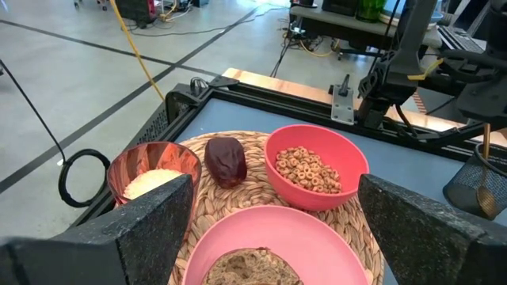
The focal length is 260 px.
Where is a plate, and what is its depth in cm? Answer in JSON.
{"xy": [277, 228], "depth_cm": 33.5}
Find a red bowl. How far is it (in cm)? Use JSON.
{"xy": [338, 151], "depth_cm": 41.0}
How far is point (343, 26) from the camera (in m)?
0.786
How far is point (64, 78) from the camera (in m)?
2.187
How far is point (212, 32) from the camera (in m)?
3.522
